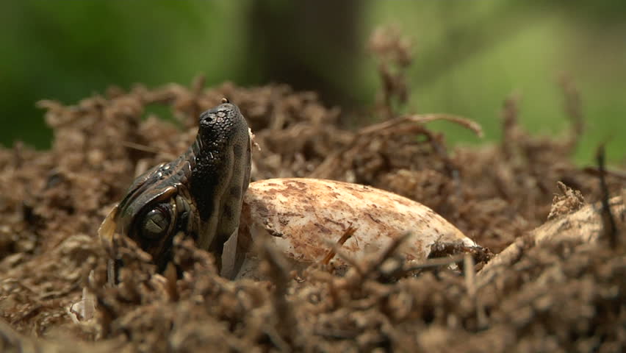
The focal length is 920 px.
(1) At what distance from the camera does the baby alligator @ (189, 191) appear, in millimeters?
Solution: 157 millimeters
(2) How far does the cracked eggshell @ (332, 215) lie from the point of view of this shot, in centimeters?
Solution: 16 centimeters
